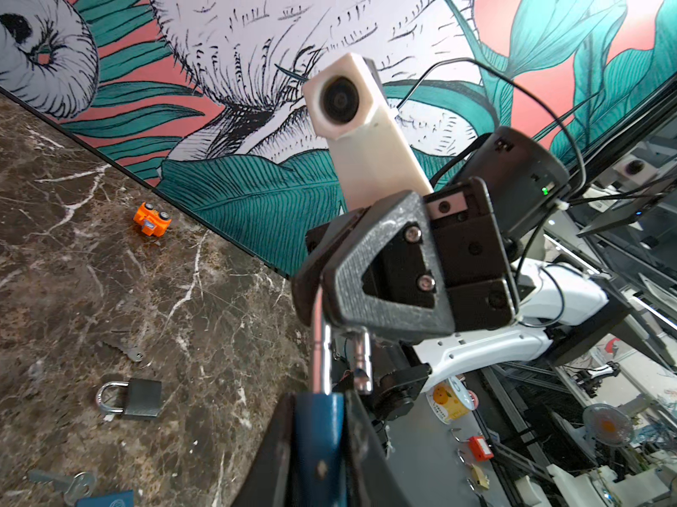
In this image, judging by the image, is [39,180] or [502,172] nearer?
[502,172]

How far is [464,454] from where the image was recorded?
60.8 cm

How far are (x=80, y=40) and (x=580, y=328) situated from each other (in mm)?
799

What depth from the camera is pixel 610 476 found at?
0.769m

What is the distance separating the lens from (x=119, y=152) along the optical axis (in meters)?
0.490

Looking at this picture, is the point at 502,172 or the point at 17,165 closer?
the point at 502,172

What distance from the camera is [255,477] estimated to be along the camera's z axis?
0.062m

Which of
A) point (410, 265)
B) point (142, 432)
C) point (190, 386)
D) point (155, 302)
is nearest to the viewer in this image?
point (410, 265)

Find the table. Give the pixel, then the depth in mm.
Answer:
(6, 241), 255 mm

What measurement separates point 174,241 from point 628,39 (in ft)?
2.641

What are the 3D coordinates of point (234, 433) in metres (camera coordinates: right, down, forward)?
(-0.113, 0.180, 0.302)

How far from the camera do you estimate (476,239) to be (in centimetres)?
14.0

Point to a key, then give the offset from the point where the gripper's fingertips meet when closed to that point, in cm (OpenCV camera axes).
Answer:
(68, 482), offset (-18.5, 10.6, 9.8)

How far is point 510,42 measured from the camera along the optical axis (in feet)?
1.576

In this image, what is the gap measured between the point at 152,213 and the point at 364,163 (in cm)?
35.2

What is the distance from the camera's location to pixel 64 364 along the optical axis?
9.14 inches

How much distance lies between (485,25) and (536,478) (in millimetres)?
946

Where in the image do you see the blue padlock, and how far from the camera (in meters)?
(317, 442), 0.068 meters

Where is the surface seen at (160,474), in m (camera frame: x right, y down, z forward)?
(-0.152, 0.176, 0.236)

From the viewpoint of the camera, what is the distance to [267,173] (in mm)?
544
